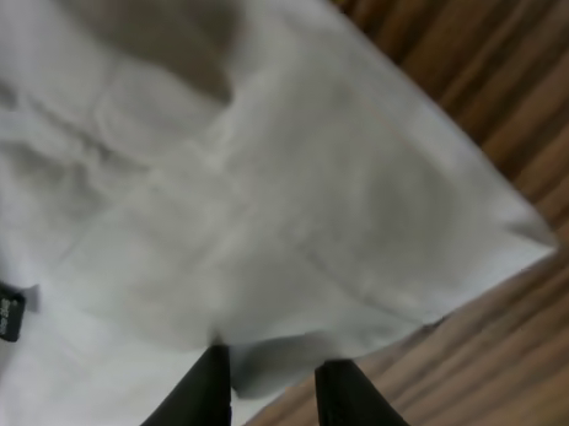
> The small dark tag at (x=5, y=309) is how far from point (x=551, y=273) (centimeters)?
Around 12.7 centimetres.
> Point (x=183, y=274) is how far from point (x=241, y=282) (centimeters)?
Around 1.3 centimetres.
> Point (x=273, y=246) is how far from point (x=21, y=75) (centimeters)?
Around 5.3 centimetres.
